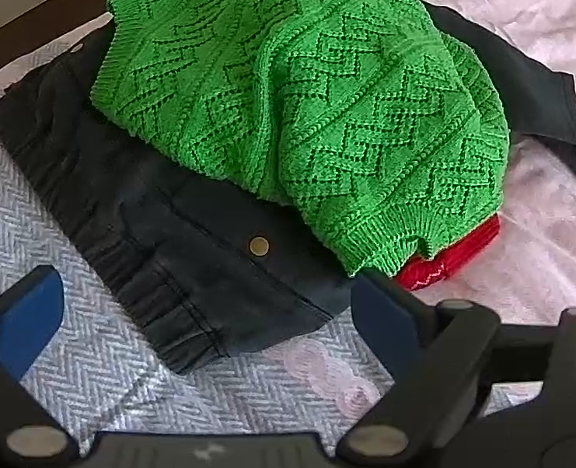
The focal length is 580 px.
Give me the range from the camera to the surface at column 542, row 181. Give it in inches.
23.4
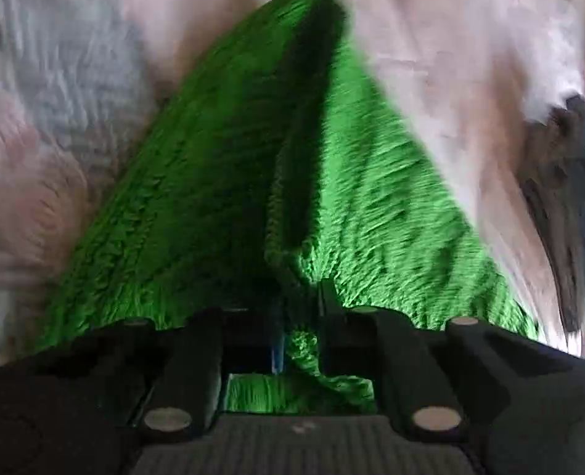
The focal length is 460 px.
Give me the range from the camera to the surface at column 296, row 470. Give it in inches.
2.2
